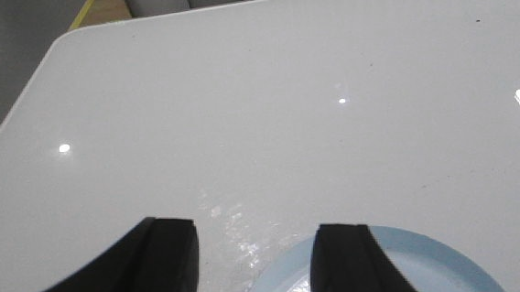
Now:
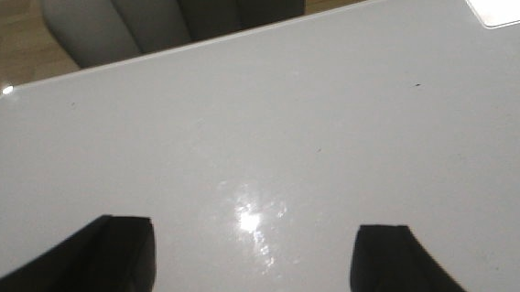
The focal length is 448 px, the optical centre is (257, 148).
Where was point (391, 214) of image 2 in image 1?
[446, 110]
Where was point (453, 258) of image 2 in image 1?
[518, 144]
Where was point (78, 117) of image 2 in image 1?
[136, 44]
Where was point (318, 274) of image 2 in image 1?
[362, 153]
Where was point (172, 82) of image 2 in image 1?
[229, 23]
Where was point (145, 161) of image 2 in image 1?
[193, 72]
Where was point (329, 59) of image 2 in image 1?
[385, 7]
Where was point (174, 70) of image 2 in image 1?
[232, 16]
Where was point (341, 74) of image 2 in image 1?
[396, 16]
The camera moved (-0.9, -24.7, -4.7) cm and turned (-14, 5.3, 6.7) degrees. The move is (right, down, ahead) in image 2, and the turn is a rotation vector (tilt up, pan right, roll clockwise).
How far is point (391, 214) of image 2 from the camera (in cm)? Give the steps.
Match in image 1: (446, 110)
Lens distortion: small
Corrected for the turn = (446, 110) rotated by (14, -5.3, -6.7) degrees = (396, -22)
Parallax in y = -22 − 214 = -236 px
Pixels from centre = -22 − 148 = -170 px
Depth = (focal length × move down − pixels from centre × move ahead) ÷ parallax = (448 × (-24.7) − (-170) × (-4.7)) ÷ (-236) = (-11065.6 − 799) ÷ (-236) = -11864.6 ÷ (-236) = 50.3 cm
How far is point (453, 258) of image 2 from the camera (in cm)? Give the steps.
Match in image 1: (518, 144)
Lens distortion: small
Corrected for the turn = (518, 144) rotated by (14, -5.3, -6.7) degrees = (466, 7)
Parallax in y = 7 − 258 = -251 px
Pixels from centre = 7 − 148 = -141 px
Depth = (focal length × move down − pixels from centre × move ahead) ÷ parallax = (448 × (-24.7) − (-141) × (-4.7)) ÷ (-251) = (-11065.6 − 662.7) ÷ (-251) = -11728.3 ÷ (-251) = 46.7 cm
